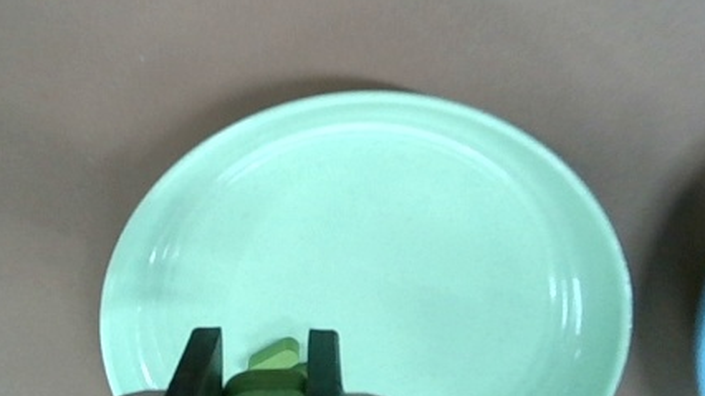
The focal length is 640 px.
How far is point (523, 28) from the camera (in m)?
0.23
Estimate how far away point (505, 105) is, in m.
0.24
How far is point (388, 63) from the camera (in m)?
0.23
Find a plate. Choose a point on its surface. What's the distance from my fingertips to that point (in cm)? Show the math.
Where the fingertips would meet: pixel (262, 390), depth ≈ 16.4 cm
Plate: pixel (402, 222), depth ≈ 24.7 cm
Forward = object depth - fingertip depth = 24.7 - 16.4 = 8.3 cm
Right of the fingertips ≈ 4.9 cm
Down from the fingertips ≈ -3.4 cm
Straight-line distance = √(forward² + right² + down²) = √(8.3² + 4.9² + (-3.4)²) = 10.2 cm
